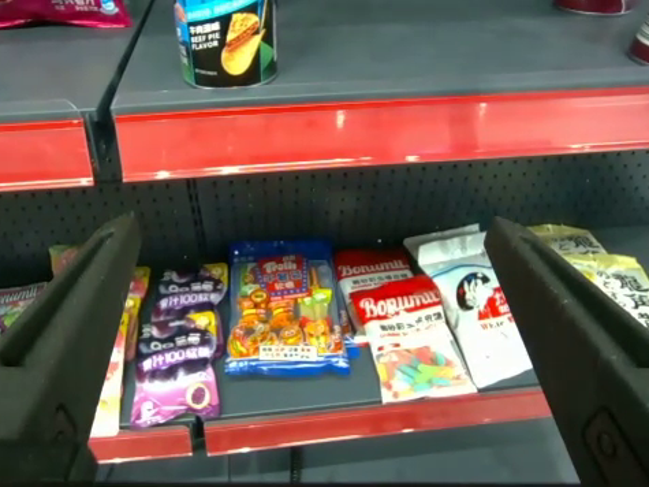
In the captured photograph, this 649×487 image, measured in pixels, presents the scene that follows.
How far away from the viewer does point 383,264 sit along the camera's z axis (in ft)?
2.382

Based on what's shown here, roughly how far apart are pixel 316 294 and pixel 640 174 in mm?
602

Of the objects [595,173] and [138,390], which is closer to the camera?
[138,390]

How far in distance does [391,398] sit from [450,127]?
39.1 centimetres

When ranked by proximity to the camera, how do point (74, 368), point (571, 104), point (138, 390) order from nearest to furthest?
1. point (74, 368)
2. point (571, 104)
3. point (138, 390)

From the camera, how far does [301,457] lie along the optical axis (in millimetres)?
905

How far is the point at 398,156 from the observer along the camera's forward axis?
299 mm

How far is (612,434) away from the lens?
0.279 ft

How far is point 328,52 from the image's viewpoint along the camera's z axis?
340 mm

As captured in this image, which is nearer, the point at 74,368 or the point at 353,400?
the point at 74,368

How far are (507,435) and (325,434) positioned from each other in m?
0.602

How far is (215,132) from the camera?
0.896 ft

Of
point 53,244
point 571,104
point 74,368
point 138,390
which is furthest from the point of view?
point 53,244

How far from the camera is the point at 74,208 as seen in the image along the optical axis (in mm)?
648

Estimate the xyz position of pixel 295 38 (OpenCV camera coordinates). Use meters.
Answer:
(-0.024, -0.166, 0.363)

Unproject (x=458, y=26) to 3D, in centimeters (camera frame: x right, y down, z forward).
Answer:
(11.4, -18.7, 39.8)

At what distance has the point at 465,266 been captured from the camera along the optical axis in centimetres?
68.9

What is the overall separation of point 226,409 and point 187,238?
29.2cm

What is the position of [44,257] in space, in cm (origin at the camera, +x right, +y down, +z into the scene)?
(-46.0, 2.4, 69.0)

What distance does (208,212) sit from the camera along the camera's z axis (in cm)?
68.9

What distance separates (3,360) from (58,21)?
1.380 ft

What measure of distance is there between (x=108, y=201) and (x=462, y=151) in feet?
1.780

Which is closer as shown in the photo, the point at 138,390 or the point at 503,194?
the point at 138,390
